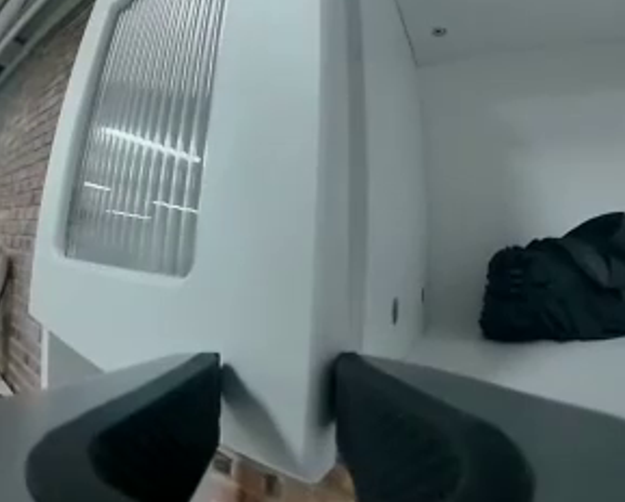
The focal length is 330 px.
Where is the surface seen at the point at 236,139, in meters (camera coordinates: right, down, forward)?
(-0.029, -0.043, 0.119)

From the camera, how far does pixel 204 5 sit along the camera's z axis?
0.158m

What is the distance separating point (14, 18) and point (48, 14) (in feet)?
0.672

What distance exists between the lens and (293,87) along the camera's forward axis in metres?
0.111

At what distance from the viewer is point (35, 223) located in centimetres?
94.9

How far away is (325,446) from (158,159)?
167 millimetres

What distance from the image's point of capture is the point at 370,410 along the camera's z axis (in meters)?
0.093

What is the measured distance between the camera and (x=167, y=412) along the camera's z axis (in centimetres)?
7.6

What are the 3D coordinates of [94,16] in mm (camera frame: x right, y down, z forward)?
(-236, -251, 250)

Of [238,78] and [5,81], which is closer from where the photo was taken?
[238,78]

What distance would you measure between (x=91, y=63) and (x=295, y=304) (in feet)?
0.977

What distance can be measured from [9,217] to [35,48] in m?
1.144

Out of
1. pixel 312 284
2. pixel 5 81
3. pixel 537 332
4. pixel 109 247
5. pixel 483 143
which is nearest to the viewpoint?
pixel 312 284

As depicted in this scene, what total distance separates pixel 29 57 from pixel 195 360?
245.4 cm

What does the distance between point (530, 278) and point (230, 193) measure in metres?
0.240

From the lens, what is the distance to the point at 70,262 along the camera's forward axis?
7.09 inches

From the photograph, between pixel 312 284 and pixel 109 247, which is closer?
pixel 312 284

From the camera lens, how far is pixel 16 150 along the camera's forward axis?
116.9cm

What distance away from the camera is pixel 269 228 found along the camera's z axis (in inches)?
4.50

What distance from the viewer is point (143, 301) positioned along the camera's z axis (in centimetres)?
14.1

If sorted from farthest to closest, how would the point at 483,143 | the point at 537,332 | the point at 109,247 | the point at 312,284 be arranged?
the point at 483,143 → the point at 537,332 → the point at 109,247 → the point at 312,284

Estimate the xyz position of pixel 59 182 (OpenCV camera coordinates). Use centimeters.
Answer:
(-21.8, -5.2, 22.9)
